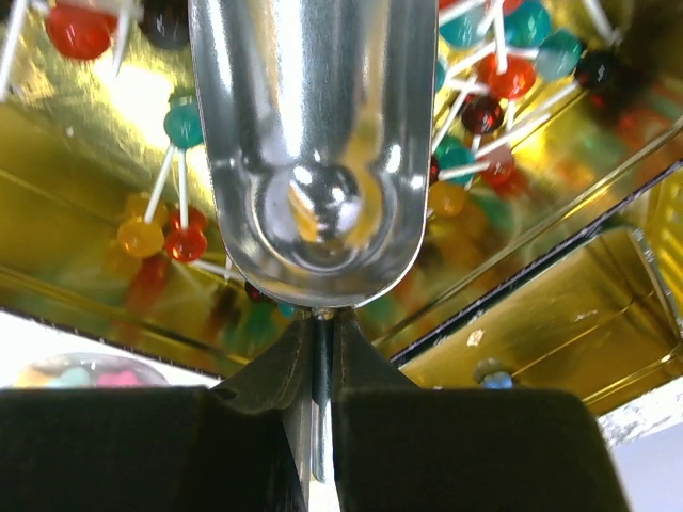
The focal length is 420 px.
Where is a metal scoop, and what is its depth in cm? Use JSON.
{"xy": [314, 88], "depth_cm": 10.5}
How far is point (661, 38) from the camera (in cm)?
12.8
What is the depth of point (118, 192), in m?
0.142
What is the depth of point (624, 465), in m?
0.518
